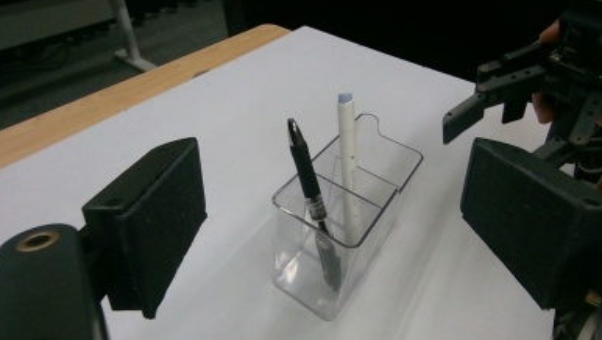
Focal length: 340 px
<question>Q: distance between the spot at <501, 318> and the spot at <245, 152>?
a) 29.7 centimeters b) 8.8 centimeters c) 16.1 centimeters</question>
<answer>a</answer>
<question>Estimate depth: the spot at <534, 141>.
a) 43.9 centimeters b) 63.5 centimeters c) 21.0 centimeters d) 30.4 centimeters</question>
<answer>a</answer>
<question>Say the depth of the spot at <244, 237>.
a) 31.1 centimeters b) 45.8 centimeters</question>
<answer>a</answer>
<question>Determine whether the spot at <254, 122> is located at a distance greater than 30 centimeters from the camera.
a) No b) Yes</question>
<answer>b</answer>
